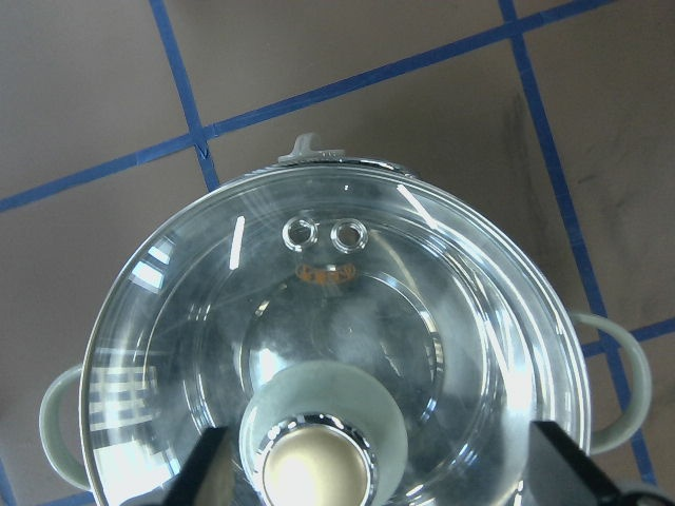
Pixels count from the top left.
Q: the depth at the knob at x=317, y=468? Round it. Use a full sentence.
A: The knob at x=317, y=468 has a depth from the camera of 17 cm.
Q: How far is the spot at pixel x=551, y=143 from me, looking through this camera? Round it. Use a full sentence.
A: From where the picture was taken, the spot at pixel x=551, y=143 is about 35 cm away.
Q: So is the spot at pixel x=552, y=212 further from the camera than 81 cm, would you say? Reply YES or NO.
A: NO
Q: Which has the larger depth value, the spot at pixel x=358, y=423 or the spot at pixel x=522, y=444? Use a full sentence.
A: Between the spot at pixel x=522, y=444 and the spot at pixel x=358, y=423, the one that lies farther from the camera is the spot at pixel x=522, y=444.
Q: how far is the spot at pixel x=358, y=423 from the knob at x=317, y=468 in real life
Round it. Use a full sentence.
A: The vector from the knob at x=317, y=468 to the spot at pixel x=358, y=423 has a length of 2 cm.
